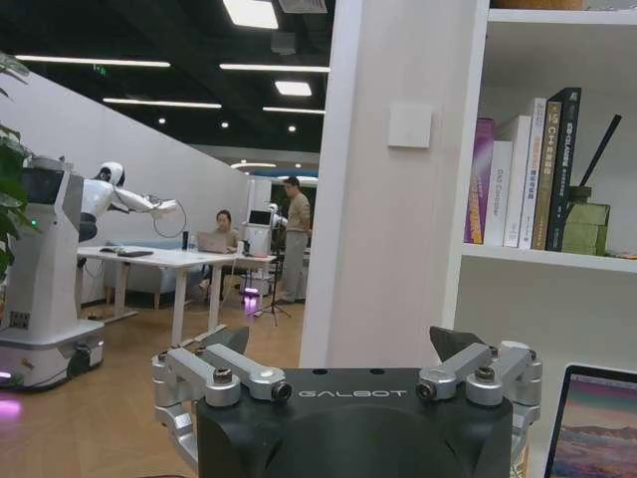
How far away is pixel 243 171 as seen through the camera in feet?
23.070

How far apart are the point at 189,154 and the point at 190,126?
1434 millimetres

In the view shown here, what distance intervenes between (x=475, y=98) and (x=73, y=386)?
267.0 cm

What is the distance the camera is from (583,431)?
18.41 inches

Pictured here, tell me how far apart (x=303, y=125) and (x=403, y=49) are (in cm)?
593.5

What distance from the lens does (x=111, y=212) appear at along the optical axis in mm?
4175

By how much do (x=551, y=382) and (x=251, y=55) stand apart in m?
6.126

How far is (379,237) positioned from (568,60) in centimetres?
45.9

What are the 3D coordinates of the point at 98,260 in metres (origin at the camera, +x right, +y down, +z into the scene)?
(-2.317, 0.180, 4.088)

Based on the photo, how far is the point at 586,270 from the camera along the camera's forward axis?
2.526 ft

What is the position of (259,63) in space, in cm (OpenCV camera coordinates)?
(-88.4, -270.3, 583.8)

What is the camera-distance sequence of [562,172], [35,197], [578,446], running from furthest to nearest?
[35,197], [562,172], [578,446]

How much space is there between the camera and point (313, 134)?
256.73 inches

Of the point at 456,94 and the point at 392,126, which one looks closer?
the point at 456,94

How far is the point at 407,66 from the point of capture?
2.718 feet

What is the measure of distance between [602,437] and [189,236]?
456.3 centimetres

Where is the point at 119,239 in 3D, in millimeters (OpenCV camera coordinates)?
(-2198, -42, 4311)

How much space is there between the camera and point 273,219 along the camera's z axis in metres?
5.279

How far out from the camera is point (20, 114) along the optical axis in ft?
10.485

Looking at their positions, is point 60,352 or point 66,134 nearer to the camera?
point 60,352

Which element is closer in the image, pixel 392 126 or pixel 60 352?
pixel 392 126

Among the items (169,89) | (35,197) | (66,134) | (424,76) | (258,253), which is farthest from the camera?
(169,89)

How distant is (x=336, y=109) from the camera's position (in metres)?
0.846
